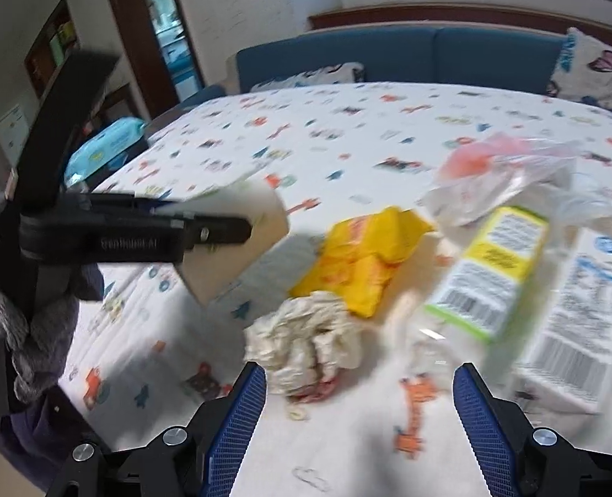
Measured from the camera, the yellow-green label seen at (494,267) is 6 in away.
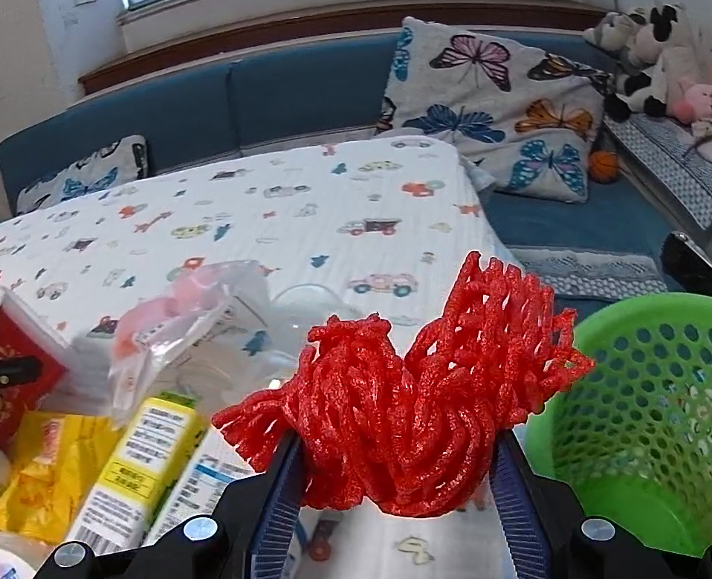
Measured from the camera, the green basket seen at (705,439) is 12 in away.
